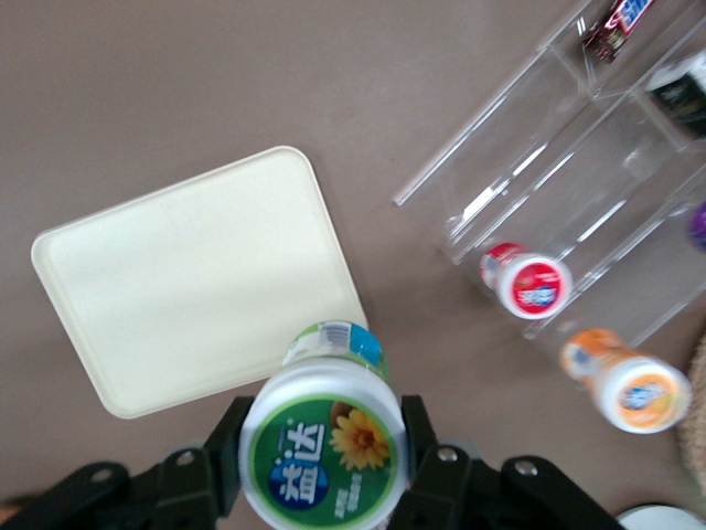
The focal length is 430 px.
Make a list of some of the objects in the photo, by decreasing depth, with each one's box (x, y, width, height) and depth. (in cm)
- white rectangular tray: [32, 147, 334, 270], 54.3 cm
- clear plastic organizer: [395, 0, 311, 346], 48.9 cm
- chocolate bar: [584, 0, 71, 63], 42.6 cm
- white round lid: [496, 253, 77, 67], 34.7 cm
- white round lid: [595, 357, 97, 77], 29.6 cm
- white round lid: [238, 358, 170, 172], 12.6 cm

